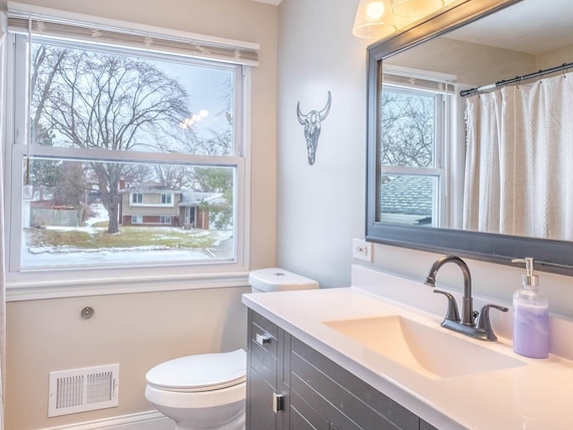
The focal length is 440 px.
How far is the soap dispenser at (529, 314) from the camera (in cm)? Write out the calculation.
Edges: (531, 257), (531, 358)
True size ≈ 23.3 cm
Apparent size = 358 − 257 = 101 px
Depth = focal length × true size / apparent size = 440 × 23.3 / 101 = 101.5 cm
